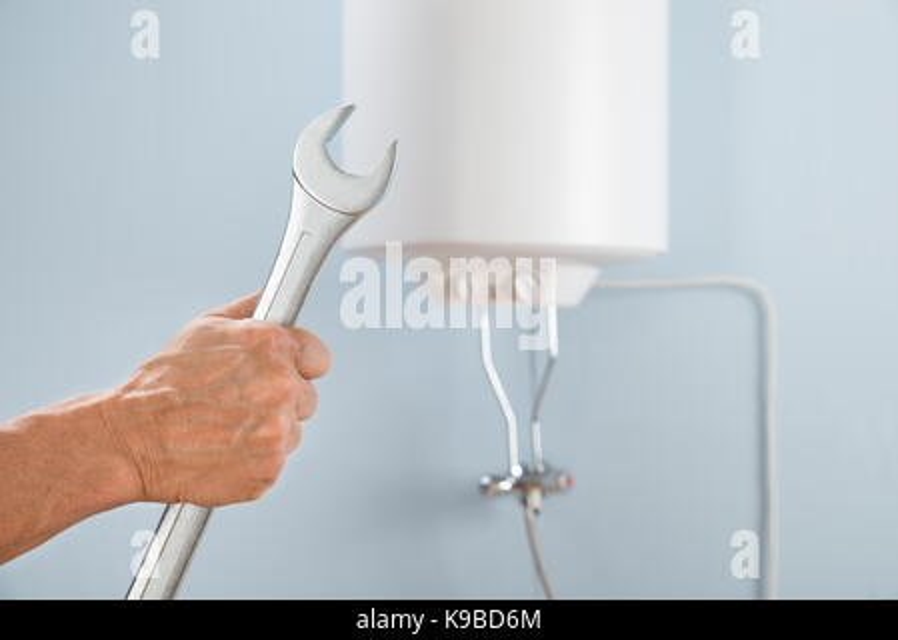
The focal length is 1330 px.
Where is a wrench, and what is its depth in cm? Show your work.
Pixel: (275, 305)
Edge pixels: (151, 597), (351, 105)
Apparent size = √((351 - 151)² + (597 - 105)²) = 531 px
Real size ≈ 28.0 cm
Distance from the camera = focal length · real size / apparent size = 1330 · 28.0 / 531 = 70.1 cm
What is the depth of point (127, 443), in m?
0.694
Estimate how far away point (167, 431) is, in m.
0.692
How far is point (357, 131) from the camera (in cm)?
93.3
